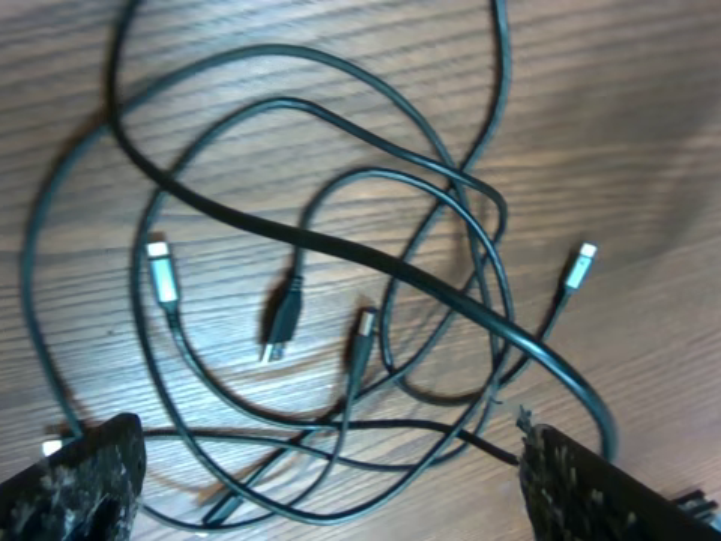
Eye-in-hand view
Depth comparison of the surface at (146, 205) and the surface at (562, 334): the farther is the surface at (562, 334).
The 3D distance between the surface at (275, 206) and the surface at (143, 370) comes to 103 mm.
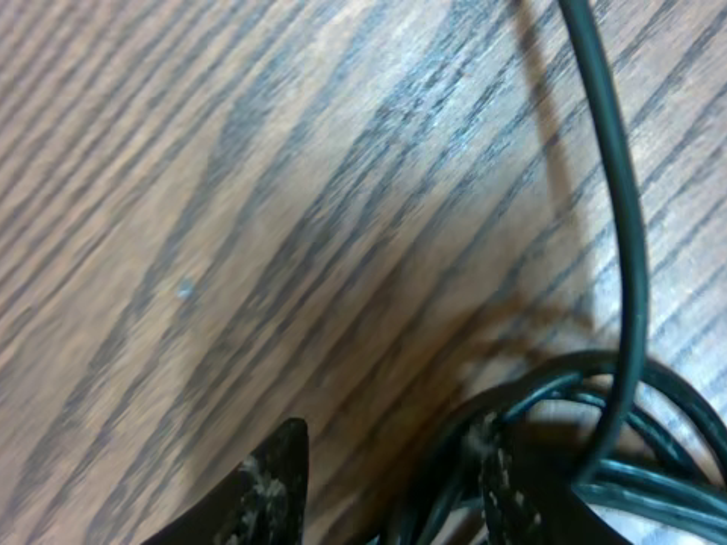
Depth comparison of the surface at (685, 77) and the surface at (188, 280): the farther is the surface at (188, 280).
The 3D distance between the surface at (685, 77) and the surface at (529, 421) comes to 75 mm.
